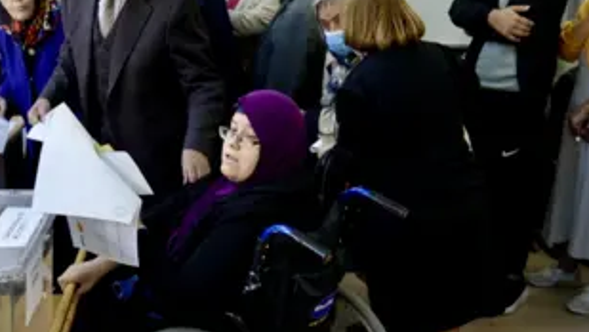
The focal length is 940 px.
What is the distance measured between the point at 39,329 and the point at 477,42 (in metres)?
2.13

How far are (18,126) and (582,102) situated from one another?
2031mm

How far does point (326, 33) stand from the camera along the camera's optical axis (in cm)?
329

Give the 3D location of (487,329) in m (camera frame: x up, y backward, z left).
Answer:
(-0.59, -3.37, -0.69)

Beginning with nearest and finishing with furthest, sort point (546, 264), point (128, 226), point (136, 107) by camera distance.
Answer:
point (128, 226), point (136, 107), point (546, 264)

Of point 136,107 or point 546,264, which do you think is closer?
point 136,107

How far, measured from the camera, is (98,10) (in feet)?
8.85

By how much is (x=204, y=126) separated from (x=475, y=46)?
4.17ft

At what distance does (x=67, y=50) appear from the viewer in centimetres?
288

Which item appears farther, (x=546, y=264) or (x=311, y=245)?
(x=546, y=264)

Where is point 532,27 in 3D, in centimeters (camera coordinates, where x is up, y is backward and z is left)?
(46, -325, -80)

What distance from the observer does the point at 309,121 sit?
3.25 metres

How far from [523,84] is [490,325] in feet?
2.83

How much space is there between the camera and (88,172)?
6.02ft

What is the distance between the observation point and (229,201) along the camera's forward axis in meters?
2.09

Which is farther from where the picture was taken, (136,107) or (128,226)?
(136,107)

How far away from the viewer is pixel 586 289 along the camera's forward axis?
3.56 m

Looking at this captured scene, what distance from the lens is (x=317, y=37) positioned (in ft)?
11.0

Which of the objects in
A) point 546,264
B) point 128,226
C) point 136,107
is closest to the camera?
point 128,226

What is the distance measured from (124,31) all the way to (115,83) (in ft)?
0.49

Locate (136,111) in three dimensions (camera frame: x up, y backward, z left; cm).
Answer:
(16, -269, 46)

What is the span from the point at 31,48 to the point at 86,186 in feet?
5.15

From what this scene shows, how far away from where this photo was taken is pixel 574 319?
3.45 meters
